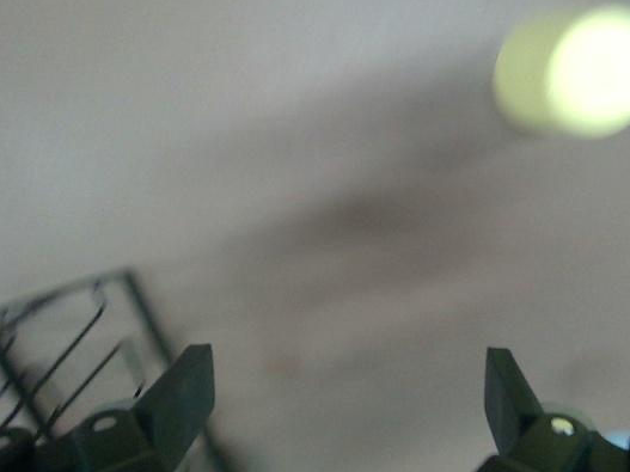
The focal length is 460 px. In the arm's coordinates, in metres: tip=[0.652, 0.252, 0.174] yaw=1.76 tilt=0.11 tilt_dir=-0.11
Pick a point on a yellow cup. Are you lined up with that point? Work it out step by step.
Yellow cup: pixel (580, 69)
Spot straight below the gripper: (375, 217)
Error right in the picture ~ 0.106 m
Error up in the picture ~ 0.101 m
Picture right, in the arm's axes = (cos(yaw), sin(yaw)) = (cos(1.76), sin(1.76)) = (-0.188, 0.982)
Picture up, in the arm's axes = (-sin(yaw), cos(yaw)) = (-0.982, -0.188)
Move = error right * picture right + error up * picture up = 0.106 * (-0.188, 0.982) + 0.101 * (-0.982, -0.188) = (-0.119, 0.085) m
Goal = tip + move = (0.652, 0.252) + (-0.119, 0.085) = (0.533, 0.337) m
Distance to move = sqrt((-0.119)**2 + 0.085**2) = 0.146 m
Lined up (within 0.02 m)? 0.146 >= 0.02, so no
